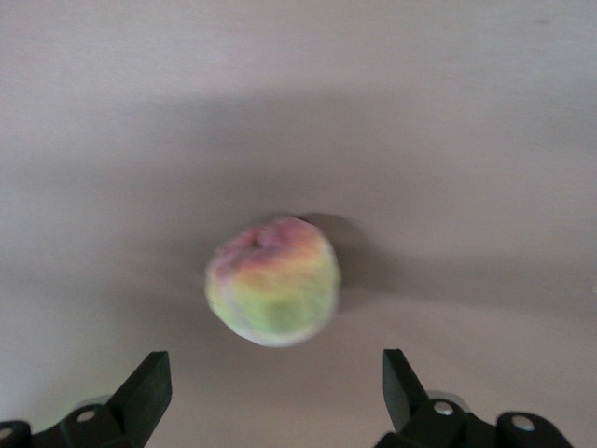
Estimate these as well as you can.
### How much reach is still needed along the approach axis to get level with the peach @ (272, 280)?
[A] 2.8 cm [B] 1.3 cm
A

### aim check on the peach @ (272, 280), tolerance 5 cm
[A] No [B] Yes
B

